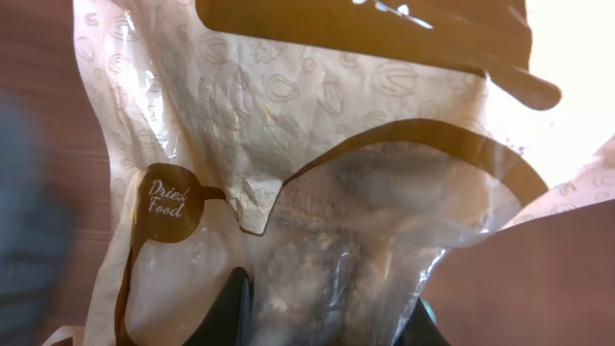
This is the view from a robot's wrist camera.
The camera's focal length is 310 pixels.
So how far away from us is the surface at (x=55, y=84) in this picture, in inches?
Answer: 19.3 inches
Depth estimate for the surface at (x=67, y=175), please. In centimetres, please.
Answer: 45.9 centimetres
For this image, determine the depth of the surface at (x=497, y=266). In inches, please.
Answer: 26.5 inches
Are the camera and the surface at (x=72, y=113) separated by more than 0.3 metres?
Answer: yes
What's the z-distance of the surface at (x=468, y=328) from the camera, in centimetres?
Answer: 60.5 centimetres
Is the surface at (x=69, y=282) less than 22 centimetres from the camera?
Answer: no
